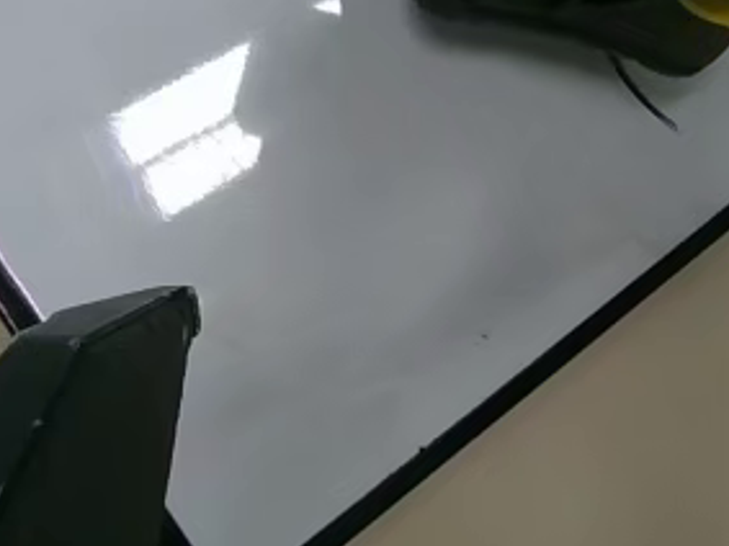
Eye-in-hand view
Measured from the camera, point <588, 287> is 204 millimetres away.
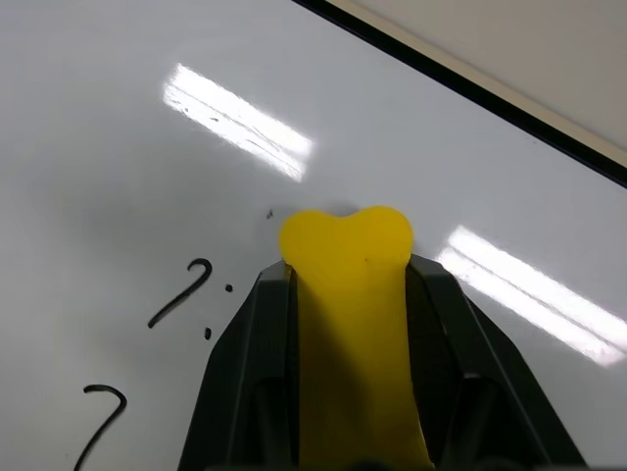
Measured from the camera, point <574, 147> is 110 millimetres away.
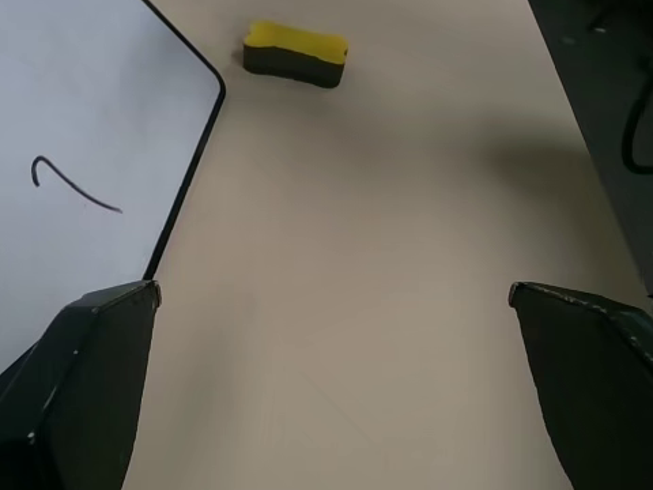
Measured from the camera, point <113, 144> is 253 millimetres away.
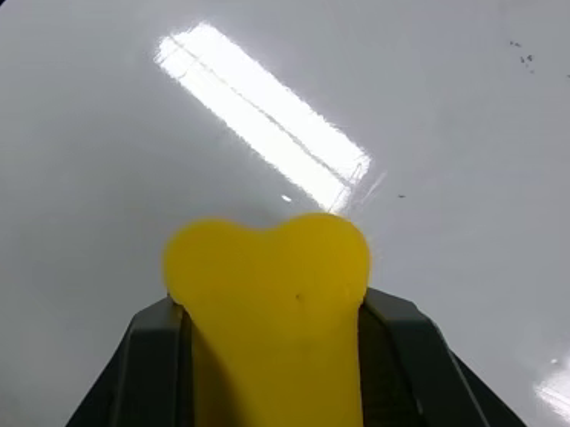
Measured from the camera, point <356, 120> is 133 millimetres away.
